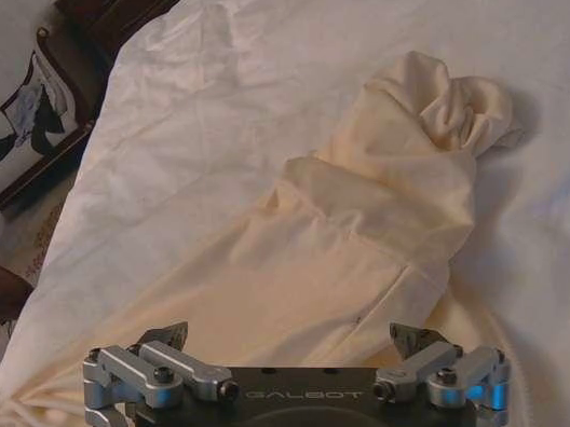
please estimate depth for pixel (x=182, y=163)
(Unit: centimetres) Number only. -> 68.1
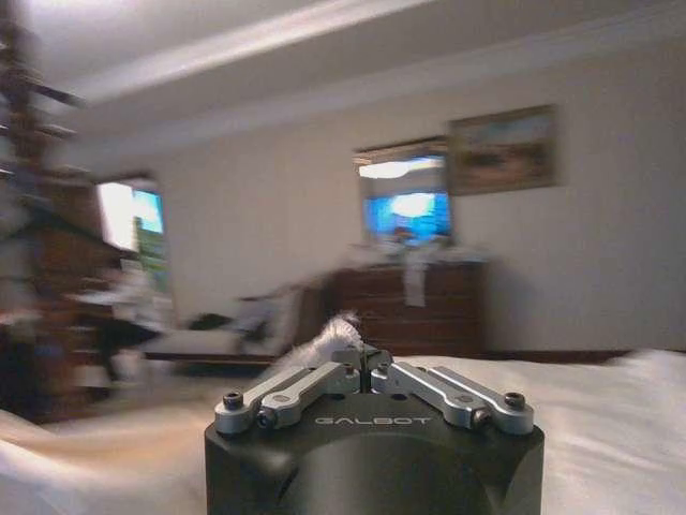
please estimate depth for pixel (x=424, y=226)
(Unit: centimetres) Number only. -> 353.0
